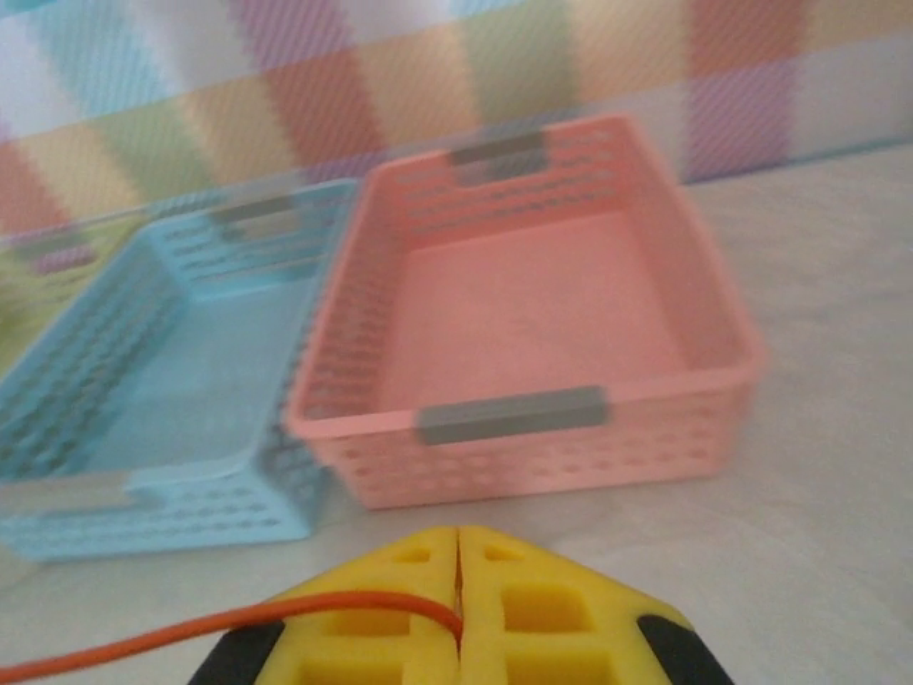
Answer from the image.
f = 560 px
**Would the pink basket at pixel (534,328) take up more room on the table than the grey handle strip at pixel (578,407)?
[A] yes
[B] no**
A

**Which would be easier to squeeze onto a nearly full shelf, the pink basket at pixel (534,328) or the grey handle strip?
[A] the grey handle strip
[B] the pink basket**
A

